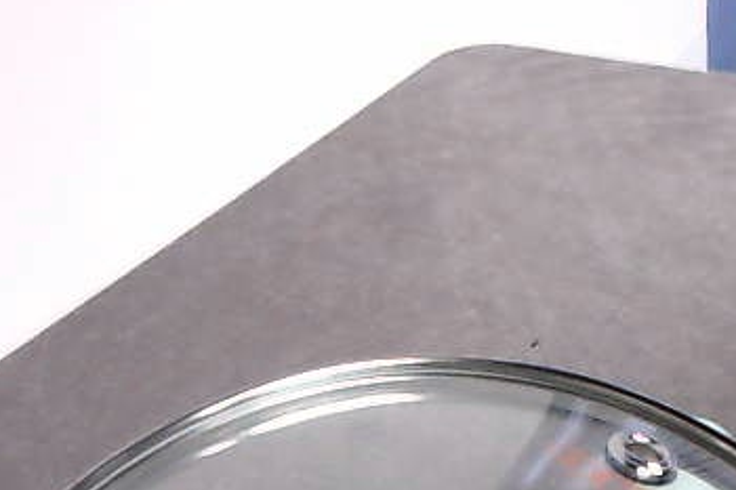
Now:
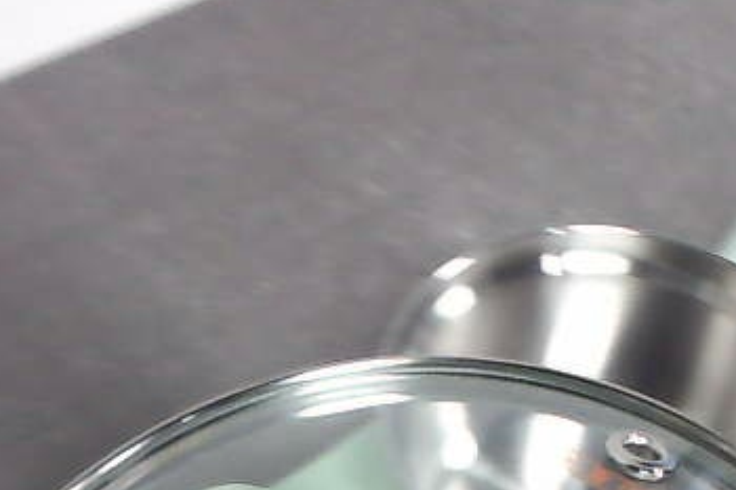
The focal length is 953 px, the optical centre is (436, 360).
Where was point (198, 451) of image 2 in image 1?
moved
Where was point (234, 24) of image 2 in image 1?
[15, 399]
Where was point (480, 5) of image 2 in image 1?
[286, 298]
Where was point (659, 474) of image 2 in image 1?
moved
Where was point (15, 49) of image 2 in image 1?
out of view
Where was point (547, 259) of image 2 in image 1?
out of view
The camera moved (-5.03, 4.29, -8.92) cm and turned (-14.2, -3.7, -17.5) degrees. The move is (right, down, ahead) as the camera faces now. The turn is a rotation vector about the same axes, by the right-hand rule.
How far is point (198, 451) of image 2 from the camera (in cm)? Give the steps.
In image 1: it moved, so can't triangulate
Estimated depth ≈ 17.8 cm
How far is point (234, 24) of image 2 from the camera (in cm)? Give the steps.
In image 1: (15, 399)
Lens distortion: small
Corrected for the turn = (15, 399) rotated by (14.2, 3.7, 17.5) degrees = (116, 43)
Disparity in x = 116 − 234 = -118 px
Pixels from centre = 116 − 436 = -320 px
Depth = (focal length × move right − pixels from centre × move ahead) ÷ disparity = (953 × (-5.03) − (-320) × (-8.92)) ÷ (-118) = (-4793.59 − 2854.4) ÷ (-118) = -7647.99 ÷ (-118) = 64.8 cm
